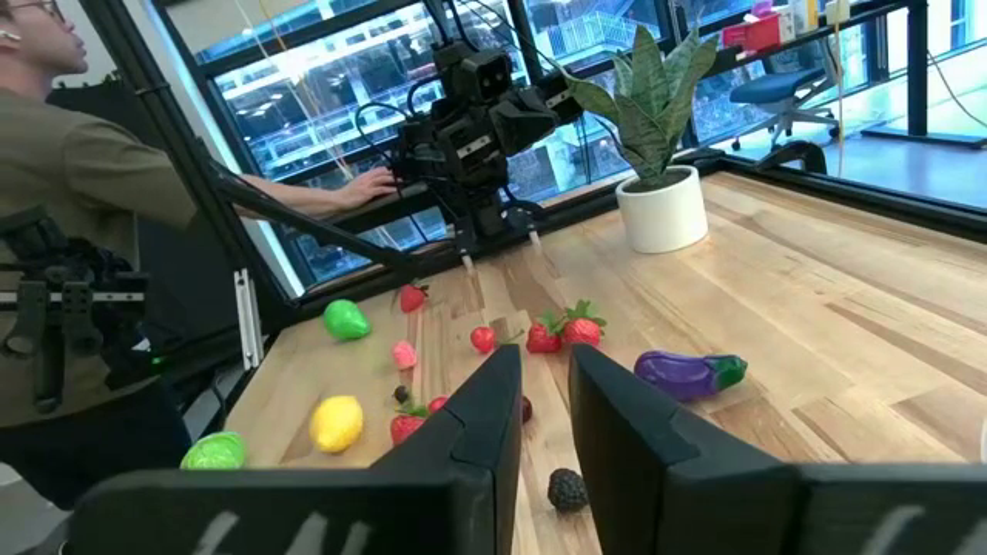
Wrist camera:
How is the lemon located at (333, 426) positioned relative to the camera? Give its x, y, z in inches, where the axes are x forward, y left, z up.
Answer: (16.4, 5.6, -4.8)
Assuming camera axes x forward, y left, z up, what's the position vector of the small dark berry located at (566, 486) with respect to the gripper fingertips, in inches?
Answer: (7.5, -1.1, -4.1)
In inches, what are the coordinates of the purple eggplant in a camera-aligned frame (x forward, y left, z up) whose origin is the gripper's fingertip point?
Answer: (8.9, -4.4, -1.8)
